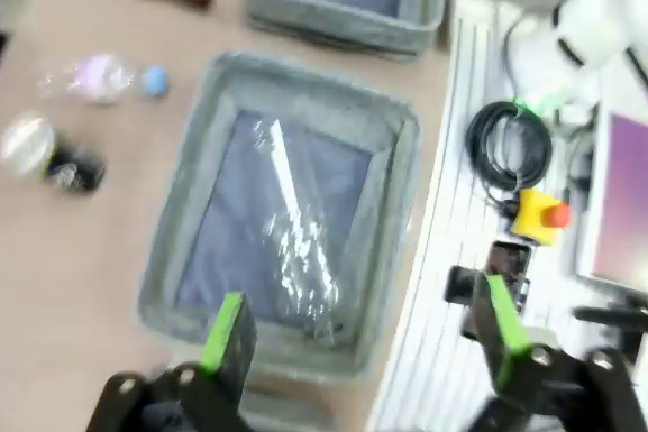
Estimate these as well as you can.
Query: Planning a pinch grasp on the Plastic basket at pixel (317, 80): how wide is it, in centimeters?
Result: Around 22.2 centimeters across.
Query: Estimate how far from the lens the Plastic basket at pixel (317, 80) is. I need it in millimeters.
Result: Approximately 398 millimeters.
